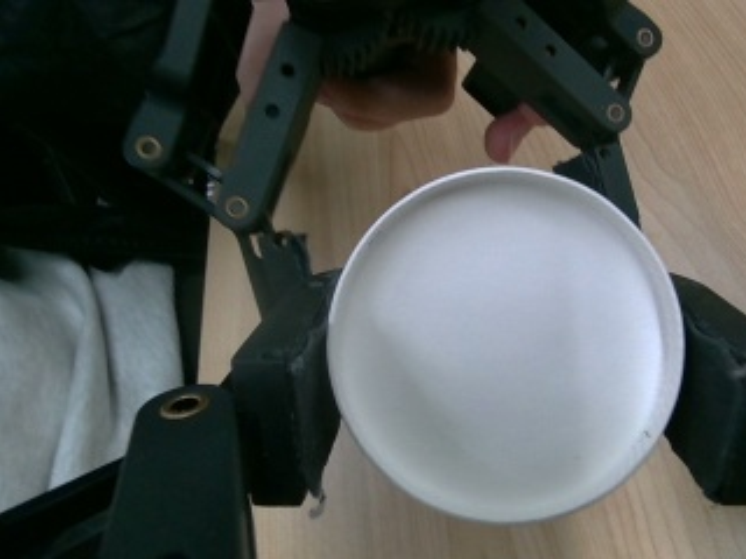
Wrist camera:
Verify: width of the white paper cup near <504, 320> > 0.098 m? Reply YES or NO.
NO

